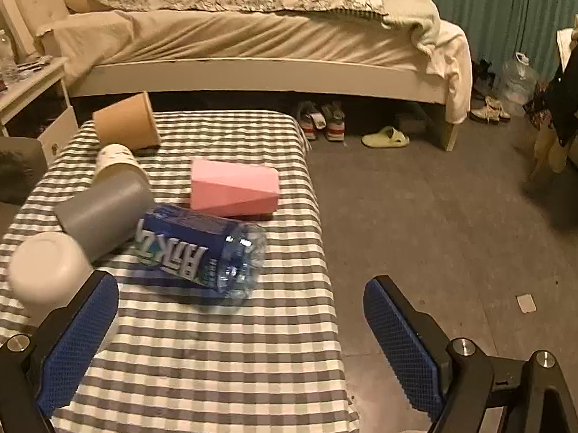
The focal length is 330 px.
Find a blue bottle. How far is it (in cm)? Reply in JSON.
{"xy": [216, 253], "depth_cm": 26.4}
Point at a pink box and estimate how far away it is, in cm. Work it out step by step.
Pixel: (222, 188)
Endpoints: (191, 184), (279, 195)
Span in pixels = √((279 - 191)² + (195 - 184)²) = 89 px
True span ≈ 9.5 cm
Distance from the camera = focal length · true span / span in pixels = 330 · 9.5 / 89 = 35.2 cm
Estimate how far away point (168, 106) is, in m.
1.672
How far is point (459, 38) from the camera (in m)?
1.089
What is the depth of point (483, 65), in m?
2.369
